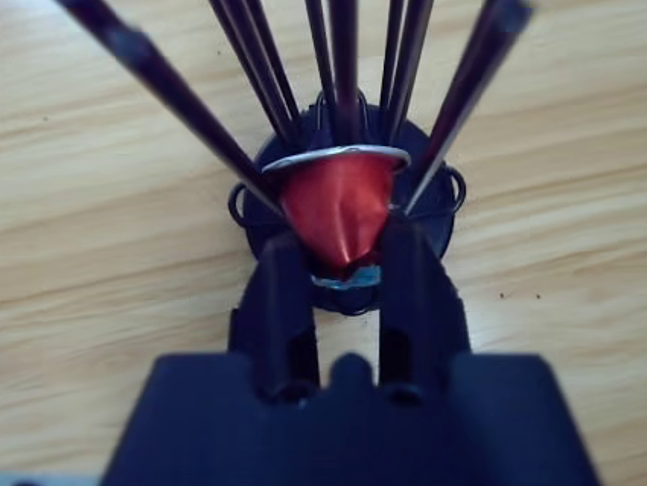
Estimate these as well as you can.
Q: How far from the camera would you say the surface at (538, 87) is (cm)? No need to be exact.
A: Somewhere near 24 cm.
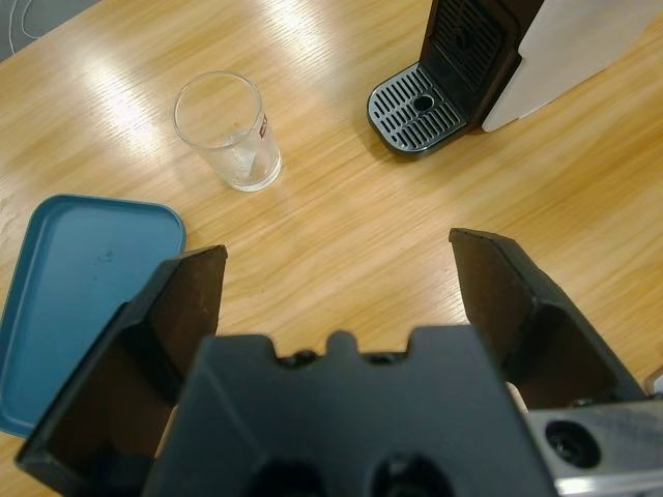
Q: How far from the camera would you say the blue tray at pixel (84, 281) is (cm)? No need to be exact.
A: Somewhere near 31 cm.
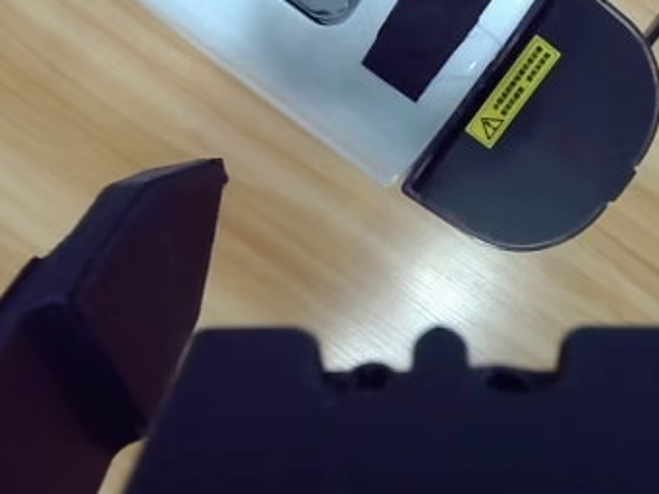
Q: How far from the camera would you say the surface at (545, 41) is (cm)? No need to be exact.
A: Somewhere near 20 cm.
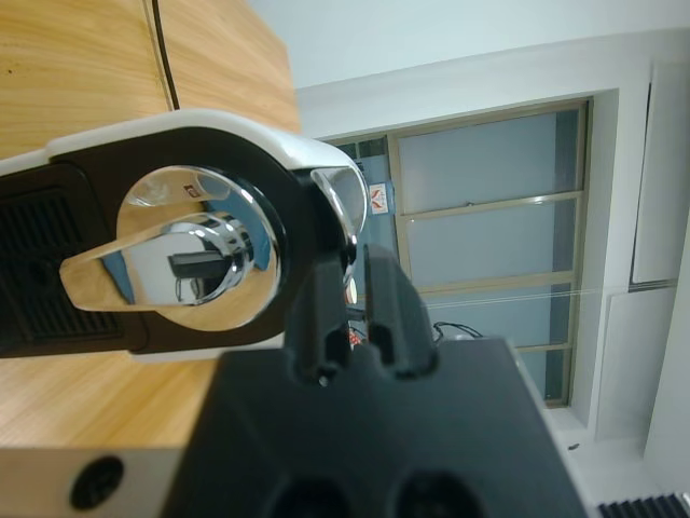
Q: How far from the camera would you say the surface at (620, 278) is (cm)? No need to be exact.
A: Somewhere near 207 cm.
